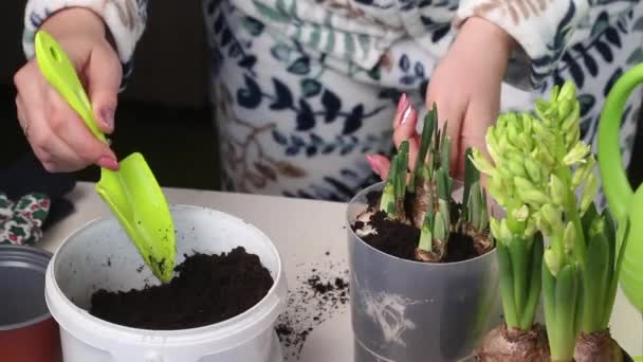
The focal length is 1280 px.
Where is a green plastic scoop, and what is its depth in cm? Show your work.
Location: (122, 183)
Edge pixels: (39, 31), (172, 272)
Size in the image = sqrt((172 - 39)^2 + (272 - 31)^2) = 275 px
Physical size: about 21.2 cm
Distance = focal length * physical size / size in the image = 1280 * 21.2 / 275 = 98.7 cm
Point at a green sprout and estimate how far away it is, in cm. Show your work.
Location: (516, 217)
Edge pixels: (503, 115), (522, 331)
Size in the image = sqrt((522 - 503)^2 + (331 - 115)^2) = 217 px
Physical size: about 13.7 cm
Distance = focal length * physical size / size in the image = 1280 * 13.7 / 217 = 80.8 cm
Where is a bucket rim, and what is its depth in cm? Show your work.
Location: (168, 333)
Edge pixels: (46, 295), (280, 287)
Size in the image = sqrt((280 - 46)^2 + (295 - 287)^2) = 234 px
Physical size: about 16.1 cm
Distance = focal length * physical size / size in the image = 1280 * 16.1 / 234 = 88.1 cm
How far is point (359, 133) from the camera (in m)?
1.366
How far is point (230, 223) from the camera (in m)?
1.009
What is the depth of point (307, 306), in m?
1.100
